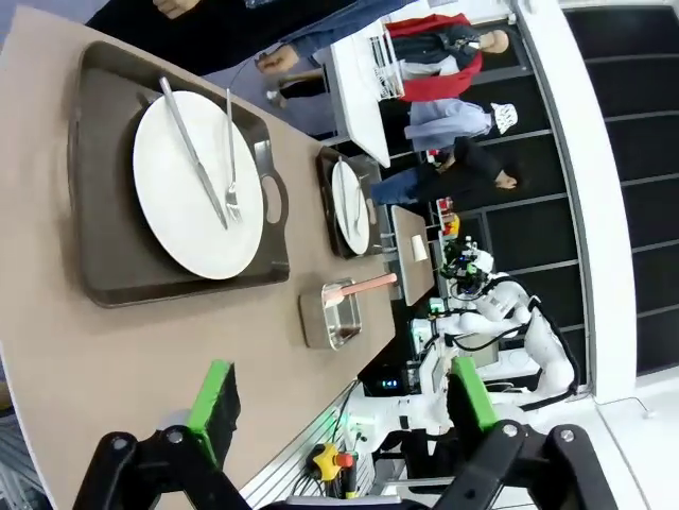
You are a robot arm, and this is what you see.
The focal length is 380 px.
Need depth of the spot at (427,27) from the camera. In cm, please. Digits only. 220.5
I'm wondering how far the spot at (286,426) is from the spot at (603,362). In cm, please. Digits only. 372.6
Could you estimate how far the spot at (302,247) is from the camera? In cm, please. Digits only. 77.0
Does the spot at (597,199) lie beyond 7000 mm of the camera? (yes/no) no
